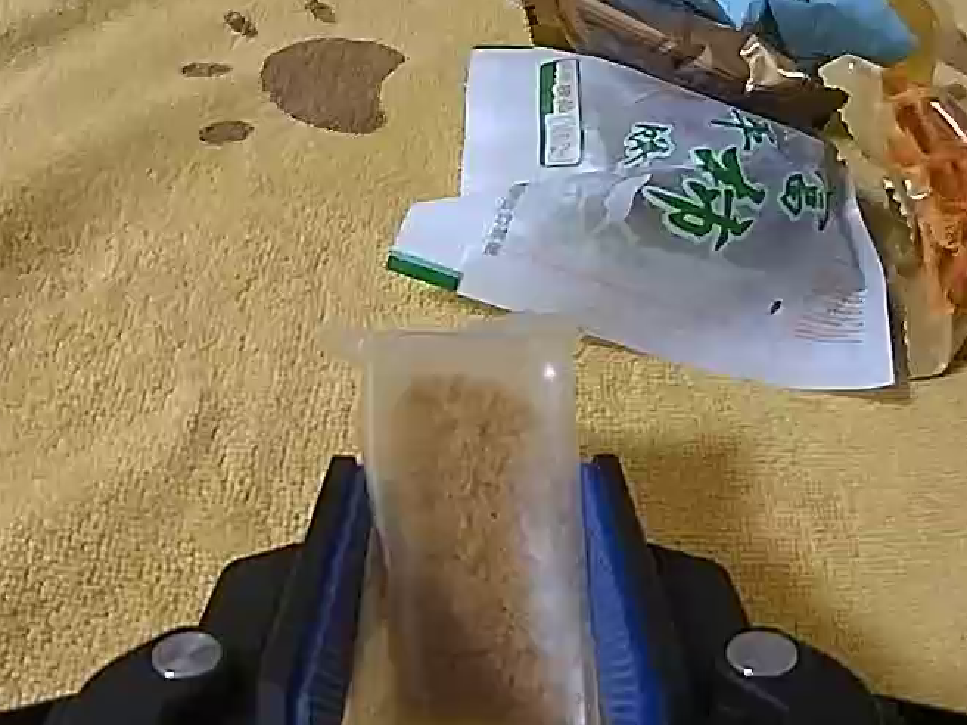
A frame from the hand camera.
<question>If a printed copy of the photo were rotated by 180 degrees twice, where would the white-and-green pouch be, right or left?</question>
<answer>right</answer>
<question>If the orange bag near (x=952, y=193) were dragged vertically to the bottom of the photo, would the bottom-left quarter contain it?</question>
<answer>no</answer>
